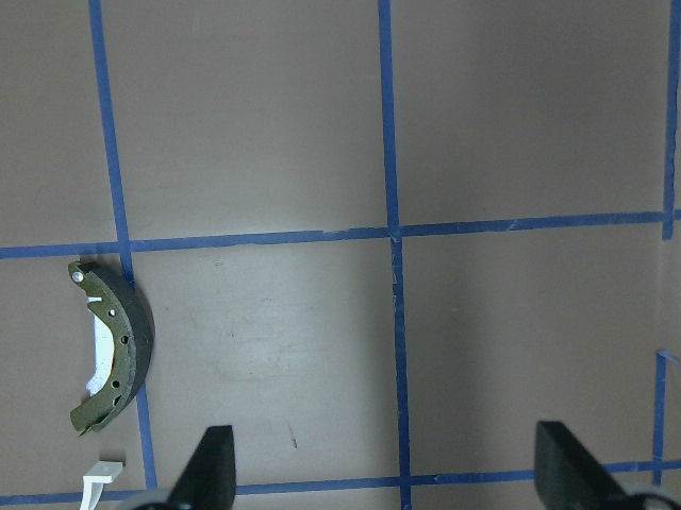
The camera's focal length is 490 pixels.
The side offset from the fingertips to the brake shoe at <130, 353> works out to 20 centimetres to the left.
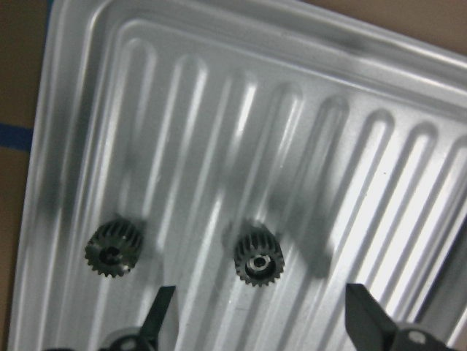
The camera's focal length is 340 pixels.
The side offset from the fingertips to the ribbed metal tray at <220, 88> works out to 2 centimetres to the left.
